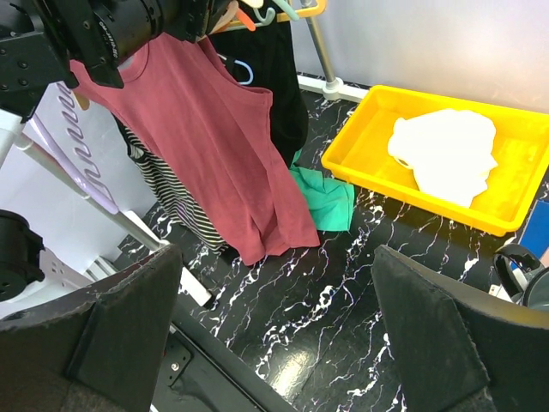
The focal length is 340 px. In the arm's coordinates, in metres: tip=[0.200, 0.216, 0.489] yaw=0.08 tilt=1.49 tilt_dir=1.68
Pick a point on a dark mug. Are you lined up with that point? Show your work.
Dark mug: at (530, 293)
Spot straight below the gripper: (380, 390)
Error right in the picture ~ 0.139 m
Error up in the picture ~ 0.017 m
Picture right, in the arm's axes = (cos(yaw), sin(yaw)) = (cos(0.08), sin(0.08)) = (0.997, 0.080)
Picture up, in the arm's axes = (-sin(yaw), cos(yaw)) = (-0.080, 0.997)
Move = error right * picture right + error up * picture up = 0.139 * (0.997, 0.080) + 0.017 * (-0.080, 0.997) = (0.137, 0.028) m
New position = tip + move = (0.200, 0.216) + (0.137, 0.028) = (0.337, 0.244) m
Length of the move = sqrt(0.137**2 + 0.028**2) = 0.140 m
Lined up (within 0.02 m)? 0.140 >= 0.02, so no
